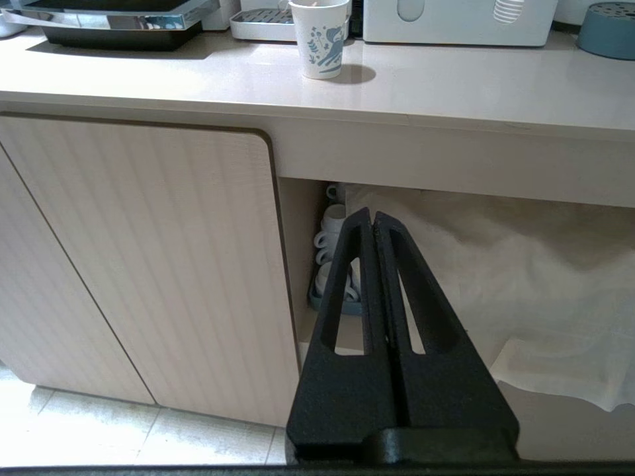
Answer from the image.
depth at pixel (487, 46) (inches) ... 25.7
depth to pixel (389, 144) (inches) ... 20.5
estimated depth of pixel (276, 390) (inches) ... 37.8
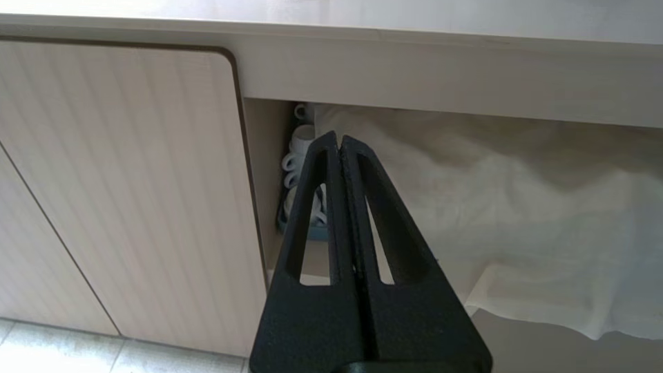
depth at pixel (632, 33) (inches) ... 18.8
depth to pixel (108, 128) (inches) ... 24.4
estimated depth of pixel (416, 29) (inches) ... 18.8
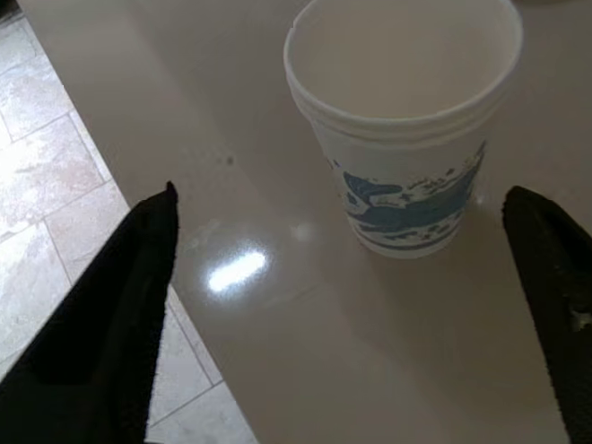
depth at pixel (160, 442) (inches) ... 45.2
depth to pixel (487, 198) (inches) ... 11.2
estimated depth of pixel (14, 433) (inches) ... 2.8
